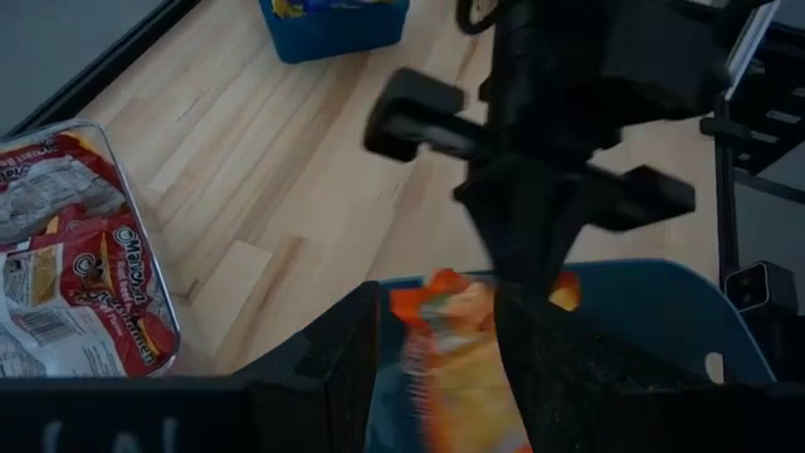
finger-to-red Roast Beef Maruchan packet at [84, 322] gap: 11 inches.
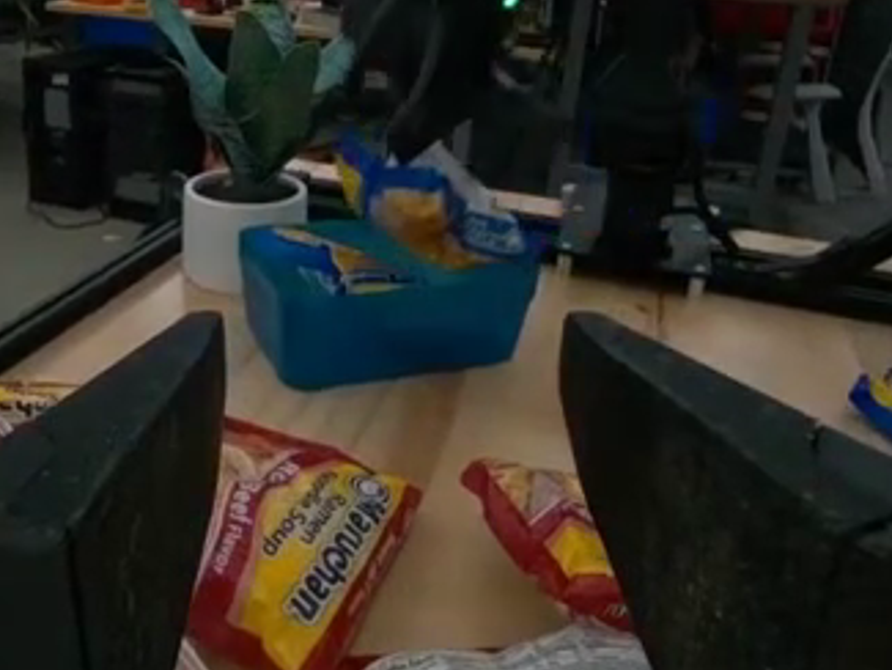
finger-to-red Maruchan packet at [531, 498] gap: 13 inches.
